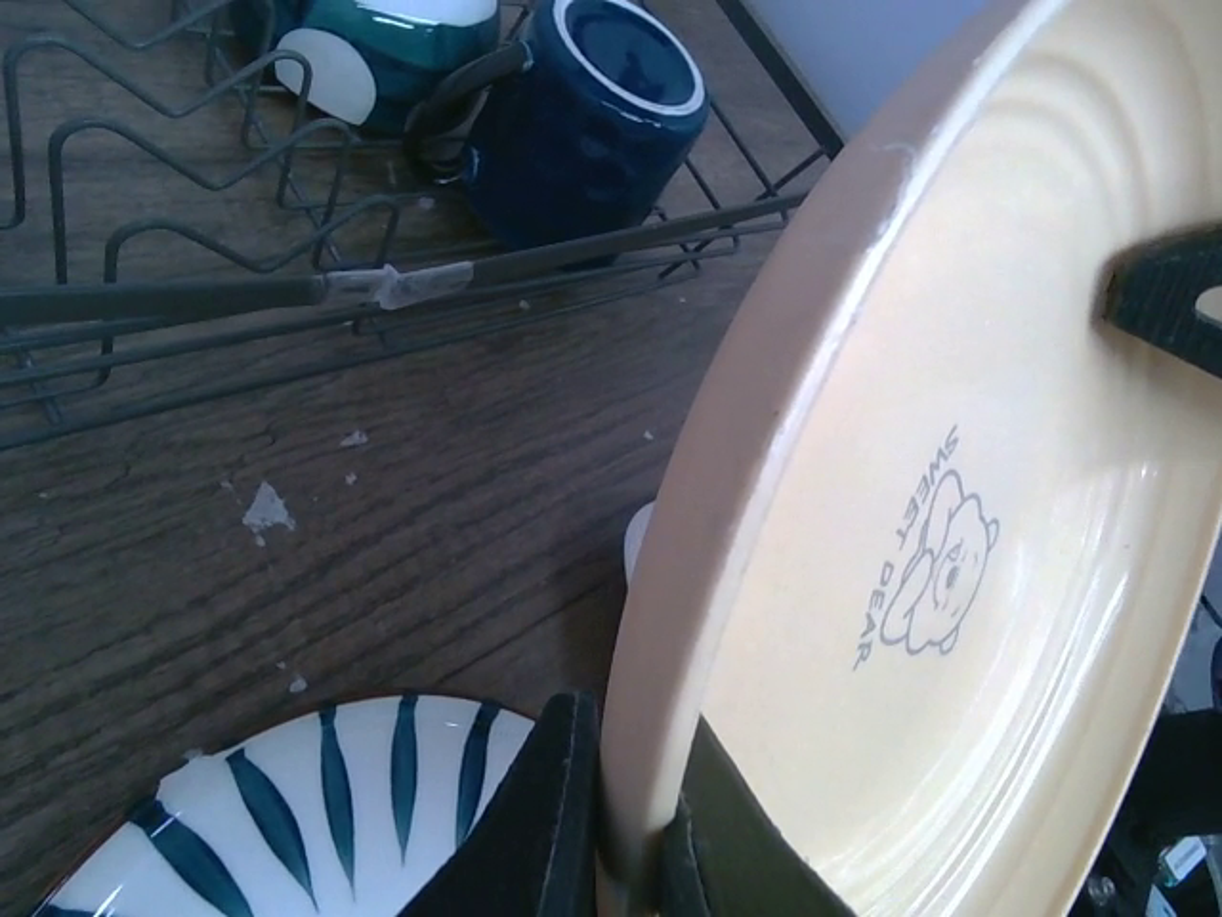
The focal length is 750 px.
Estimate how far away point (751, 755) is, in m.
0.117
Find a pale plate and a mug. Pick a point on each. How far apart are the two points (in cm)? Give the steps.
Pale plate: pixel (329, 816), depth ≈ 20.9 cm
Mug: pixel (592, 115), depth ≈ 28.4 cm
Offset in the image plane ≈ 24.3 cm
Depth offset = 28.4 - 20.9 = 7.5 cm
Total distance = √(offset in the image plane² + depth offset²) = √(24.3² + 7.5²) = 25.4 cm
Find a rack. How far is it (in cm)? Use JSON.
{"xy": [172, 172], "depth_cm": 28.4}
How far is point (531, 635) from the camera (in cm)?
28.1
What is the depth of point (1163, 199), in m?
0.152
